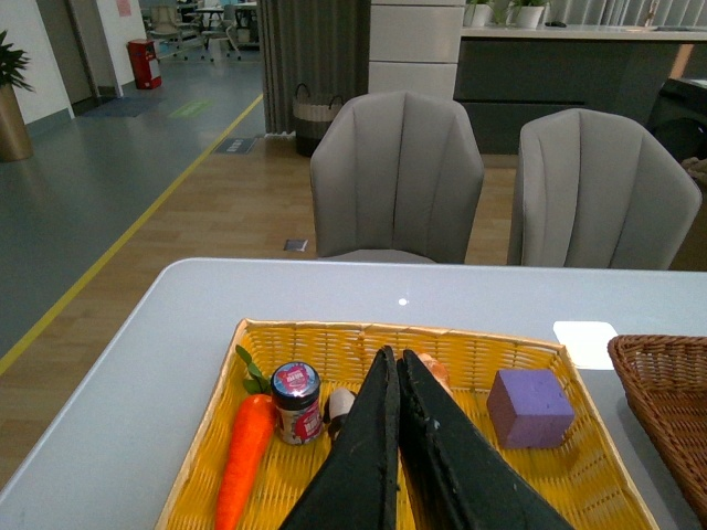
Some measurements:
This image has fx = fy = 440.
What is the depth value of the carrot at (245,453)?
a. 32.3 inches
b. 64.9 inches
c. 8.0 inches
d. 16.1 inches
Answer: d. 16.1 inches
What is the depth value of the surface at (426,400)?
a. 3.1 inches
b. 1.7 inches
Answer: a. 3.1 inches
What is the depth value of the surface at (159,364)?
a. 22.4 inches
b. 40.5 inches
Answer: a. 22.4 inches
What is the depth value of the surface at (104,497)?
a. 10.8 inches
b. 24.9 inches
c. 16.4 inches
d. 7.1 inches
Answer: c. 16.4 inches
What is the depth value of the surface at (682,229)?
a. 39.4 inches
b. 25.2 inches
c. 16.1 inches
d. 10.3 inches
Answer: a. 39.4 inches
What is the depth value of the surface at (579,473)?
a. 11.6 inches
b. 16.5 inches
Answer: b. 16.5 inches
